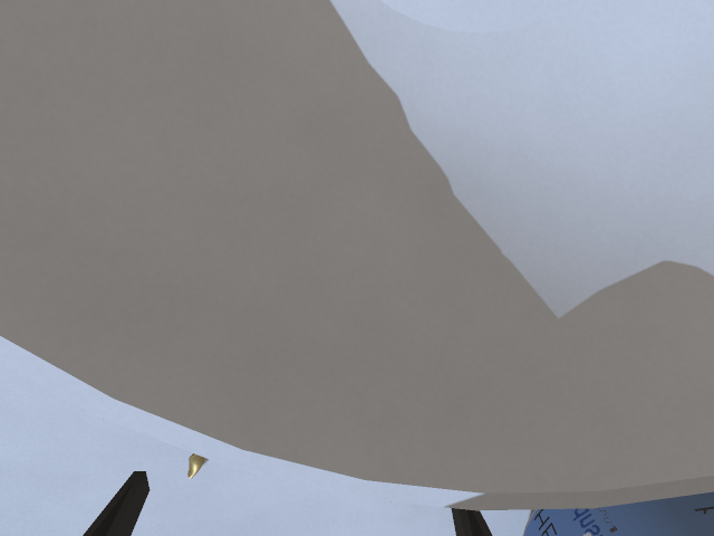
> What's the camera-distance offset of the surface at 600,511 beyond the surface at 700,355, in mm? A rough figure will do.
Roughly 62 millimetres.
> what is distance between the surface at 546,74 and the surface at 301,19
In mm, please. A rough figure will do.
Roughly 46 millimetres.
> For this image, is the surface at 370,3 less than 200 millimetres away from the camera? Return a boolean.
True
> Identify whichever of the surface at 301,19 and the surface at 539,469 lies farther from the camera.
The surface at 301,19.
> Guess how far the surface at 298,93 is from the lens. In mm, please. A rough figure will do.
Roughly 87 millimetres.
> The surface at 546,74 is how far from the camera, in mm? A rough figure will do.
Roughly 95 millimetres.
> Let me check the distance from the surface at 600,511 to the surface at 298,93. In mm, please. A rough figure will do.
Roughly 129 millimetres.
